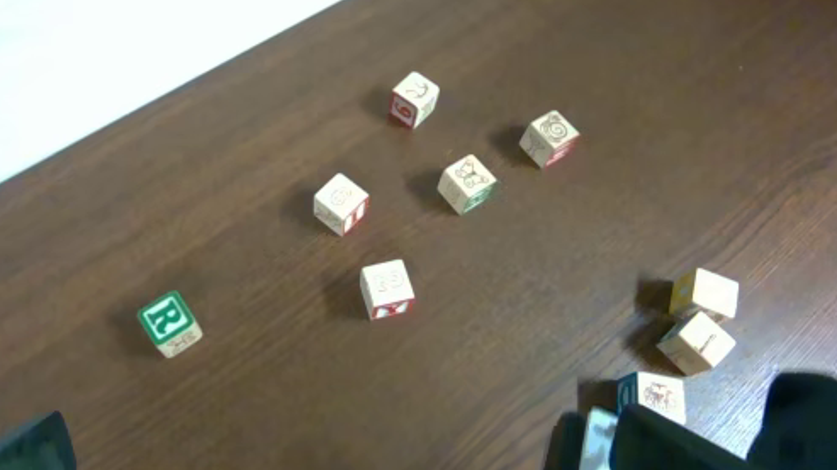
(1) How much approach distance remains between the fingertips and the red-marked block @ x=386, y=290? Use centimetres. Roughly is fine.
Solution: ~26 cm
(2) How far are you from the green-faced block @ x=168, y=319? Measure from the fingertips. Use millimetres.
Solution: ~301 mm
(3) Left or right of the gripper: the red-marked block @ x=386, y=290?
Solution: Right
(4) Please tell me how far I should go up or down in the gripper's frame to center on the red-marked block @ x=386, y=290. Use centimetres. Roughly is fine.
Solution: Down: 13 cm
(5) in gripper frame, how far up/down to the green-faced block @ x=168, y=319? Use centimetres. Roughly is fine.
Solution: Down: 14 cm
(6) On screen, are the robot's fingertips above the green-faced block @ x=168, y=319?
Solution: No
